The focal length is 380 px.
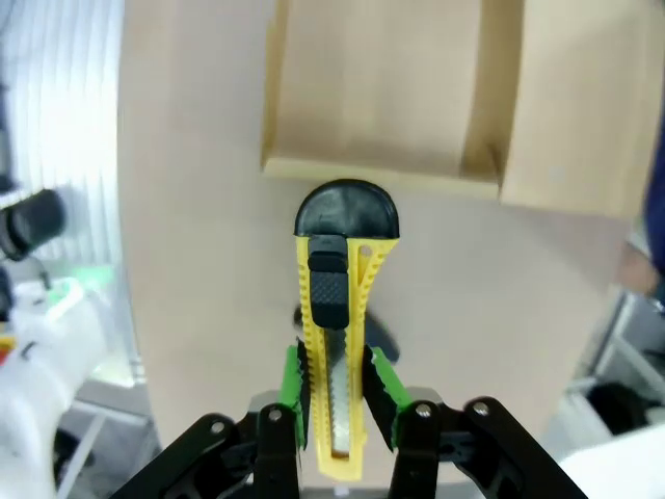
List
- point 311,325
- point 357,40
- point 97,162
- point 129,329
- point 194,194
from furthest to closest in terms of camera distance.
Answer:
point 129,329, point 97,162, point 194,194, point 357,40, point 311,325

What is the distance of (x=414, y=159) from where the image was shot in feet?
1.114

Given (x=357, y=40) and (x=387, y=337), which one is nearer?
(x=357, y=40)

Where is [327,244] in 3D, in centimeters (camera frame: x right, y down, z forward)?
(-0.2, -0.5, 12.9)

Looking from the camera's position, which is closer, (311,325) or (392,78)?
(311,325)

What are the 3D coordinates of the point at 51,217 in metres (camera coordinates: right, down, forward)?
(-0.416, -0.061, 0.448)

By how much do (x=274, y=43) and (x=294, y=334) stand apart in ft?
0.953

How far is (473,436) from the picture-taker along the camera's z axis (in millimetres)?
103

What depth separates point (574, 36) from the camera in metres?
0.225

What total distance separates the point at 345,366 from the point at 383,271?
0.803 feet

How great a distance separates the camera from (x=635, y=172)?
292 millimetres

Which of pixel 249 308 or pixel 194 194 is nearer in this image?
pixel 194 194

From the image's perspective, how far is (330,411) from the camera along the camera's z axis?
155 mm

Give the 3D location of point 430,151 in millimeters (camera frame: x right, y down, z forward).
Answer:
(92, -101, 337)

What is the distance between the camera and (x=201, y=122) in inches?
12.50

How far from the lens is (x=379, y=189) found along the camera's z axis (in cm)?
12.2

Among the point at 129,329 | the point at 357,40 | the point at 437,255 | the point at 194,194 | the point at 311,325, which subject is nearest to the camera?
the point at 311,325

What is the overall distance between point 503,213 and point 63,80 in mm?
600

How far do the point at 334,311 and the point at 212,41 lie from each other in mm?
286

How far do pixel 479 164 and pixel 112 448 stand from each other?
232.5 cm

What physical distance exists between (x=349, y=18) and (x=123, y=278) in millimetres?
470

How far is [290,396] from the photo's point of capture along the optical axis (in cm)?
12.1

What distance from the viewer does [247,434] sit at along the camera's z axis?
107 millimetres
